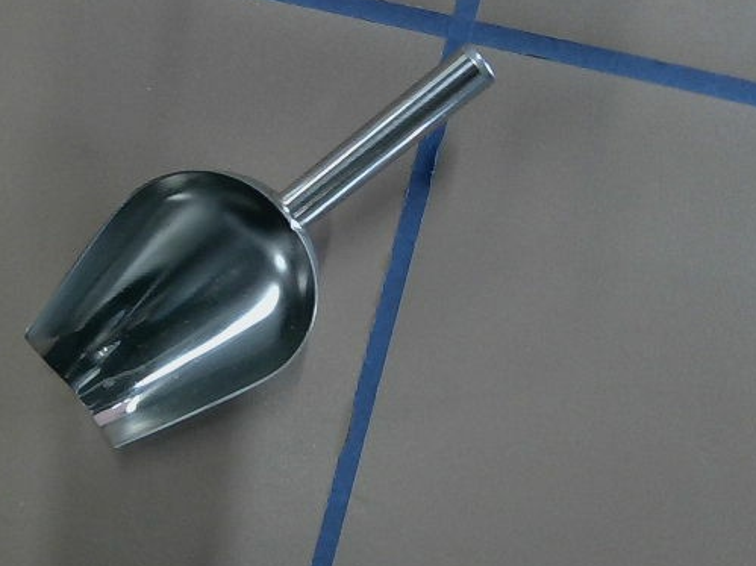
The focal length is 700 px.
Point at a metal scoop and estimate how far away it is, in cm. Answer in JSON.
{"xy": [182, 298], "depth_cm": 30.8}
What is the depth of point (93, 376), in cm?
32.6
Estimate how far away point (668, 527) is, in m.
0.327
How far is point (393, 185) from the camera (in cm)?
32.2
